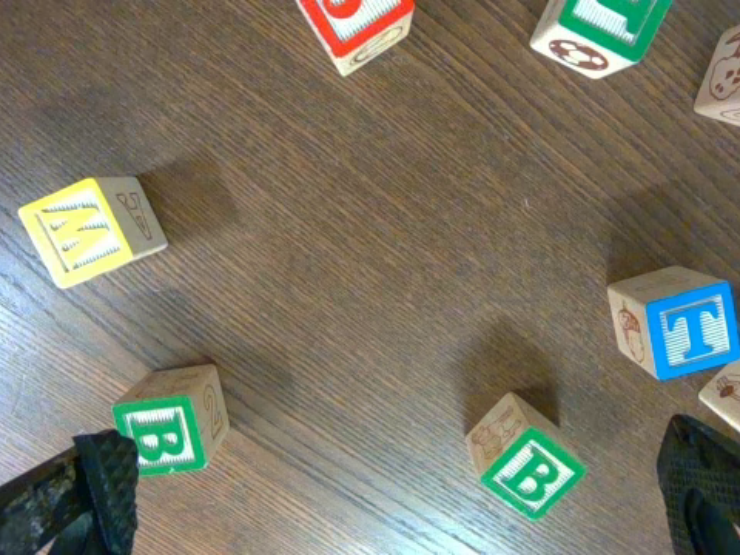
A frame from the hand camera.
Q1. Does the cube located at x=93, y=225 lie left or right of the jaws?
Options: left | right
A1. left

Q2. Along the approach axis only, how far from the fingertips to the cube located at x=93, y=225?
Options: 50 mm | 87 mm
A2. 87 mm

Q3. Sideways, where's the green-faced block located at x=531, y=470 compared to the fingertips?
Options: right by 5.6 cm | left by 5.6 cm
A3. right by 5.6 cm

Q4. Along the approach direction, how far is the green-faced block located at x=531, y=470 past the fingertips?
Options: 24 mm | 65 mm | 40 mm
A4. 65 mm

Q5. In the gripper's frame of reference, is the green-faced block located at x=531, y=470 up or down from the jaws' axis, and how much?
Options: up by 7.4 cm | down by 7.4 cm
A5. down by 7.4 cm

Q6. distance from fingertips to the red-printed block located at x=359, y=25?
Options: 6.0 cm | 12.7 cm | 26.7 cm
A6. 12.7 cm

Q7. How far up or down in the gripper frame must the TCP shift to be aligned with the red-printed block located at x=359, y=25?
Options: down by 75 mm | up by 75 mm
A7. up by 75 mm

